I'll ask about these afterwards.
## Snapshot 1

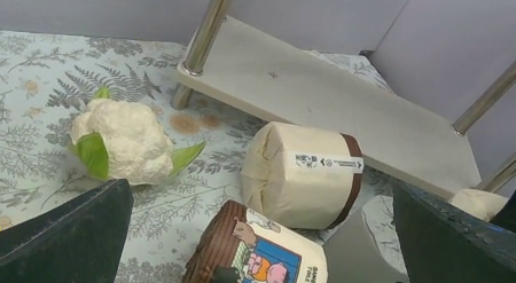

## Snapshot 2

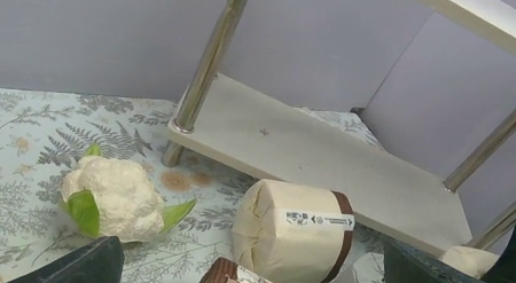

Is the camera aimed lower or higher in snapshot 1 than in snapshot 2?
lower

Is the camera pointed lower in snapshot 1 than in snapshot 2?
yes

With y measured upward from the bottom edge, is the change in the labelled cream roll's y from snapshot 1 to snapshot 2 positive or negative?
negative

